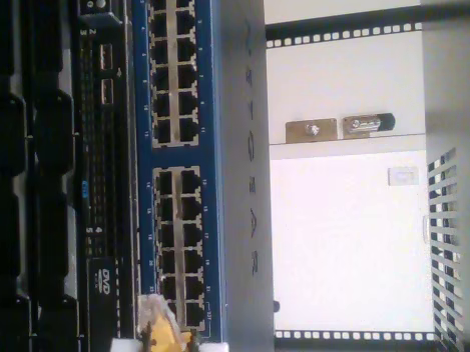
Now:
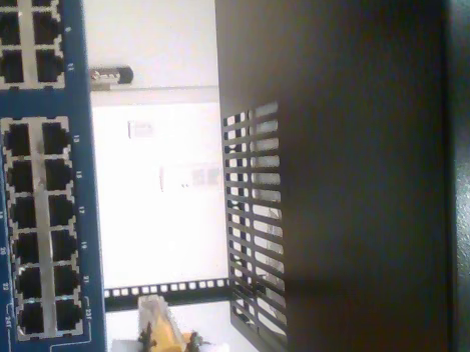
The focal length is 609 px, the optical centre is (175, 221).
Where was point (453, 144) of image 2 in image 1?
out of view
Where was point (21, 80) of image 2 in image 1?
[169, 141]
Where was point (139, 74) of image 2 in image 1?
[400, 121]
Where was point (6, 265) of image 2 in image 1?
[153, 273]
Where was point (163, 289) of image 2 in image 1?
[387, 337]
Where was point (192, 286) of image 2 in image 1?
[418, 337]
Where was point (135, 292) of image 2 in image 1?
[357, 337]
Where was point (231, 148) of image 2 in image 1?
[434, 193]
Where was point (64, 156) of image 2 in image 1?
[195, 195]
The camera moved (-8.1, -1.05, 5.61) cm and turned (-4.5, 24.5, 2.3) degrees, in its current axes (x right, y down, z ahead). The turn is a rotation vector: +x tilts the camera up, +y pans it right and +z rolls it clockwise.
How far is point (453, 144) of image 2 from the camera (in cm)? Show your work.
Match in image 1: out of view, so can't triangulate
Depth ≈ 26.8 cm
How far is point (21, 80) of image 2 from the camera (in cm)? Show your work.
Match in image 1: (169, 141)
Lens distortion: small
Corrected for the turn = (169, 141) rotated by (4.5, -24.5, -2.3) degrees = (-117, 86)
Shift in x = -117 - 21 = -138 px
Pixels from centre = -117 - 175 = -292 px
Depth = (focal length × move right - pixels from centre × move ahead) / shift = (609 × (-8.1) - (-292) × 5.61) / (-138) = (-4932.9 - (-1638.12)) / (-138) = -3294.78 / (-138) = 23.9 cm
